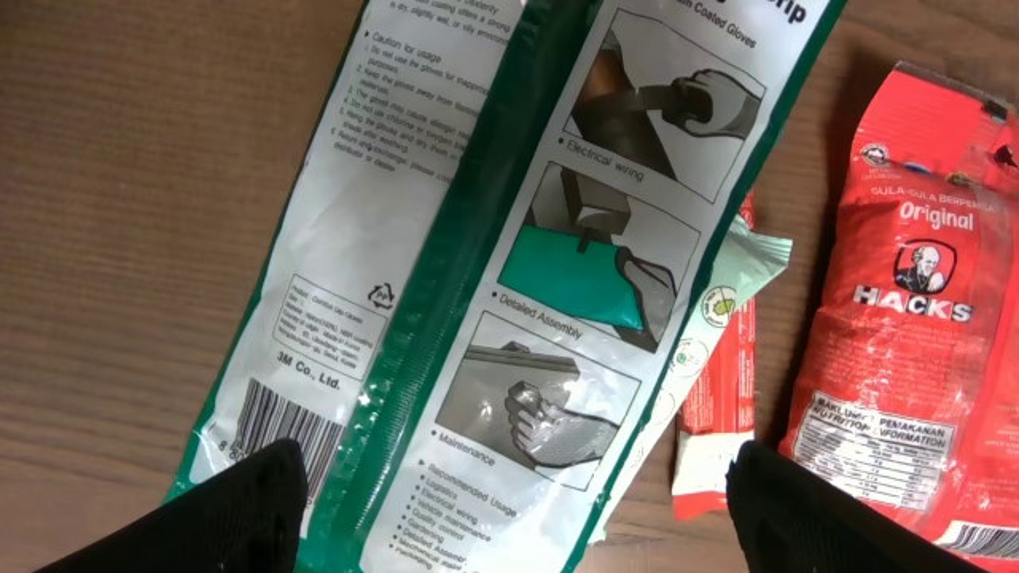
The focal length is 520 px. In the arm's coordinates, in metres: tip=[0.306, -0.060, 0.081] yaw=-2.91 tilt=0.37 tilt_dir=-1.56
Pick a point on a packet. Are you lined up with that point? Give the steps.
Packet: at (903, 420)
Where the gripper would land: (493, 381)
Gap right in the image ≈ 0.133 m
Gap up in the image ≈ -0.015 m
Image right, in the arm's axes = (cos(yaw), sin(yaw)) = (cos(-2.91), sin(-2.91)) = (-0.973, -0.230)
Image up, in the arm's axes = (-sin(yaw), cos(yaw)) = (0.230, -0.973)
Move = gap right × image right + gap up × image up = 0.133 × (-0.973, -0.230) + (-0.015) × (0.230, -0.973) = (-0.133, -0.016) m
Target = tip + move = (0.306, -0.060) + (-0.133, -0.016) = (0.173, -0.076) m
Distance to move = √((-0.133)² + (-0.016)²) = 0.134 m
Lined up (within 0.02 m)? 0.134 ≥ 0.02, so no
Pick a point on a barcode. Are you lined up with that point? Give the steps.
Barcode: at (274, 419)
Where the gripper would land: (493, 381)
Gap right in the image ≈ -0.070 m
Gap up in the image ≈ -0.016 m
Image right, in the arm's axes = (cos(yaw), sin(yaw)) = (cos(-2.91), sin(-2.91)) = (-0.973, -0.230)
Image up, in the arm's axes = (-sin(yaw), cos(yaw)) = (0.230, -0.973)
Move = gap right × image right + gap up × image up = -0.070 × (-0.973, -0.230) + (-0.016) × (0.230, -0.973) = (0.064, 0.032) m
Target = tip + move = (0.306, -0.060) + (0.064, 0.032) = (0.370, -0.028) m
Distance to move = √(0.064² + 0.032²) = 0.072 m
Lined up (within 0.02 m)? 0.072 ≥ 0.02, so no
